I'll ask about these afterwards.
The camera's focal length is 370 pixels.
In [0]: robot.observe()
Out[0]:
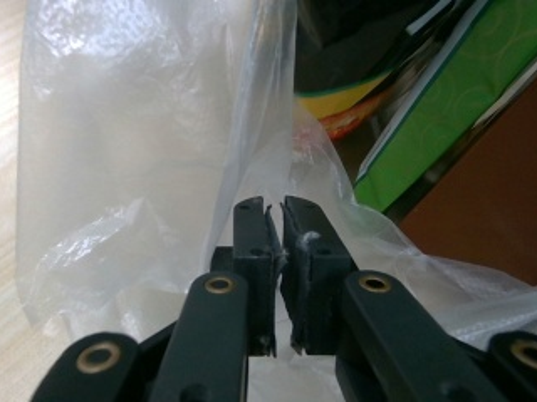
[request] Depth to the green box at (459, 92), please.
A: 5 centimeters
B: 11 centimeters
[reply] B
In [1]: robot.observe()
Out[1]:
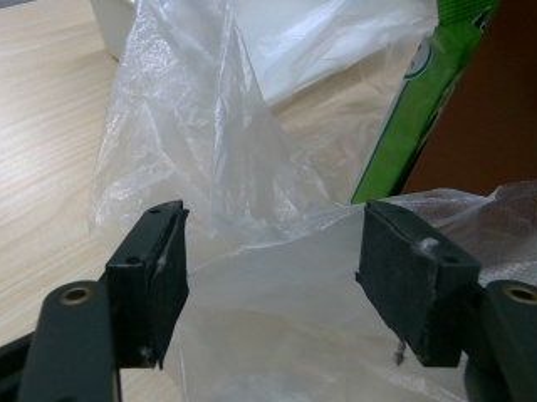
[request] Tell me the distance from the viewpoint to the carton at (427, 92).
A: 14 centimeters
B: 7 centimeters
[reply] A
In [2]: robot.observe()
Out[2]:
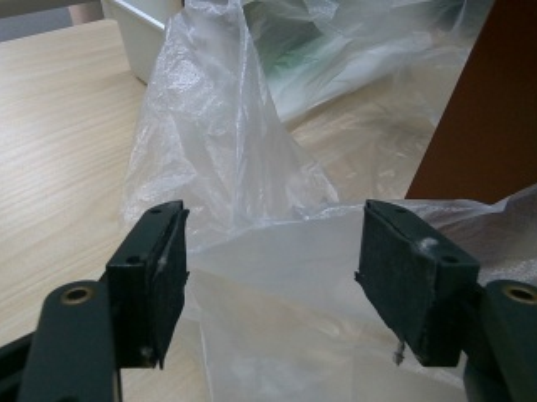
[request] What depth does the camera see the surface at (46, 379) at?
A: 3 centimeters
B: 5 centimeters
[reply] B
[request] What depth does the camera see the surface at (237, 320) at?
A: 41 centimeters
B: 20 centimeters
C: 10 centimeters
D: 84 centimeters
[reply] B
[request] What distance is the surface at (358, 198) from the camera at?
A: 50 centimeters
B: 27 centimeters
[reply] B
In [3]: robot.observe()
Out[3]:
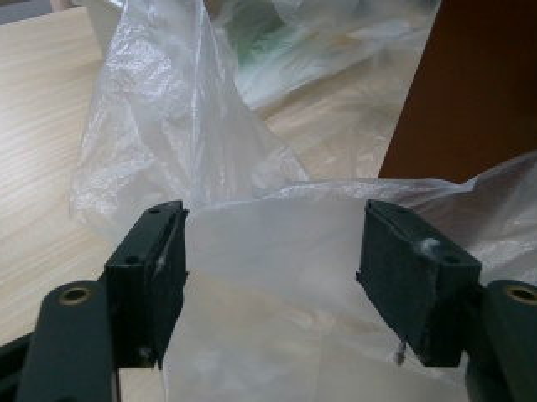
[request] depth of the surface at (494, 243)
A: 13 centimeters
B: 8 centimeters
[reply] A
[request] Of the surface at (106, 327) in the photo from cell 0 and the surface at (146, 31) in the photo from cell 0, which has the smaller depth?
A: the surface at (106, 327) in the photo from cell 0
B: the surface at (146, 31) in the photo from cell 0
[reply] A
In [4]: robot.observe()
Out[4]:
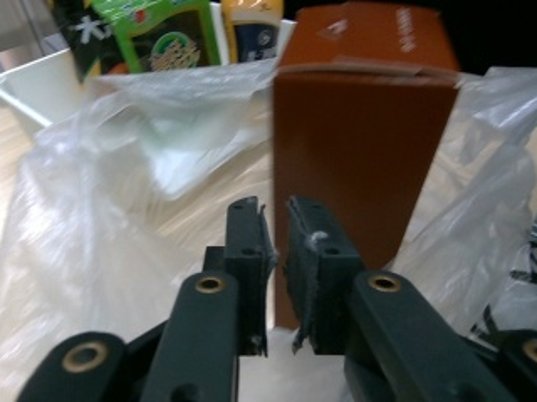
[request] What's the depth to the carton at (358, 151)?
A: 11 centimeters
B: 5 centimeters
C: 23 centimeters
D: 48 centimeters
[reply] A
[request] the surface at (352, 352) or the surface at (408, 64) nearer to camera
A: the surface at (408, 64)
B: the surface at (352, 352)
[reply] B
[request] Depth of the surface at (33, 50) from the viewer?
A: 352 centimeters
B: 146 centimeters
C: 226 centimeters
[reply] B
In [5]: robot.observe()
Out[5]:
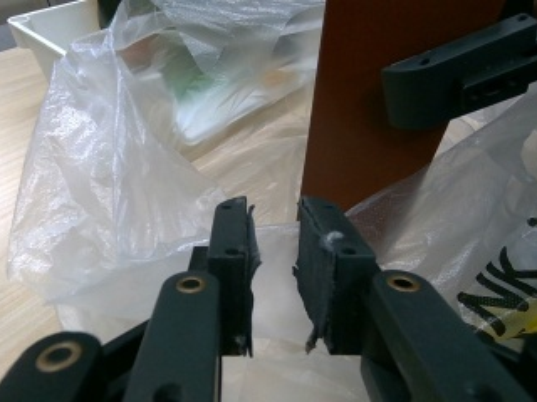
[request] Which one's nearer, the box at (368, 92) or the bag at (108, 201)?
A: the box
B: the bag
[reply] A
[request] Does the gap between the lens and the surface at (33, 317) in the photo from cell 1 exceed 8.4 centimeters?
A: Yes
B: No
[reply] A
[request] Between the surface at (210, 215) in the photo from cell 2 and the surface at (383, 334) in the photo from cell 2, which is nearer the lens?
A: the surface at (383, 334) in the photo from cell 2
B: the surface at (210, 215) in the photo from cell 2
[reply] B
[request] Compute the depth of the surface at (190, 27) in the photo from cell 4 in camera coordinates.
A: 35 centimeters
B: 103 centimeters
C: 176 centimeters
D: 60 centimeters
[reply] A
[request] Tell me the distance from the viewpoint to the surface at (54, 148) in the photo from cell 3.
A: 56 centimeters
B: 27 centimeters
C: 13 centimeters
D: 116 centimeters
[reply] B
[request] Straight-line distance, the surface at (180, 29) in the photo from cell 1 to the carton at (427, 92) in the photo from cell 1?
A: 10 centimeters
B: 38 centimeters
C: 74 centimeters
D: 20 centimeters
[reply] A
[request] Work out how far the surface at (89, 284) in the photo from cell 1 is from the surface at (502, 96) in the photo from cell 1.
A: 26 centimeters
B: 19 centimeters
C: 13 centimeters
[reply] C
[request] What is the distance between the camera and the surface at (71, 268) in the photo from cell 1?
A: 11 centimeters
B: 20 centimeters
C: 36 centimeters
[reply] B
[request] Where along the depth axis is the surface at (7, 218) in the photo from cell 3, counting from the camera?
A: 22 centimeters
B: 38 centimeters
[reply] A
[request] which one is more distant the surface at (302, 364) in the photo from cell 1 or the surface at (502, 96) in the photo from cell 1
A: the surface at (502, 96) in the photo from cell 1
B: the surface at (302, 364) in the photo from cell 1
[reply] B
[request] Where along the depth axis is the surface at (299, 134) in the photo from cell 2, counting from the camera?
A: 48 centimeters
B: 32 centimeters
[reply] B
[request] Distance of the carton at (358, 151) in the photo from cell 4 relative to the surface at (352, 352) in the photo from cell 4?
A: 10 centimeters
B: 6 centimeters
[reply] B
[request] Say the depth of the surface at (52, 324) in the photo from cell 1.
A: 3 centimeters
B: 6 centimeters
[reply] B
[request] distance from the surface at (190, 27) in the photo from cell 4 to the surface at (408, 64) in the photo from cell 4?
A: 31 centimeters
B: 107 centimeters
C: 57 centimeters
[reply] A
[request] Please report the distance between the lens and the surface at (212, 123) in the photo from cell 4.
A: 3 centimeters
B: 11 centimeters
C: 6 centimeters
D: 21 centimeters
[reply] D
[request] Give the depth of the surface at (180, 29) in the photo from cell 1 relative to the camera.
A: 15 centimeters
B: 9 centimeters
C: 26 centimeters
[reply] A
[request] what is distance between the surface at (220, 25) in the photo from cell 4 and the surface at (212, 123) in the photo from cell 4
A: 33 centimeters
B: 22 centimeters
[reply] B
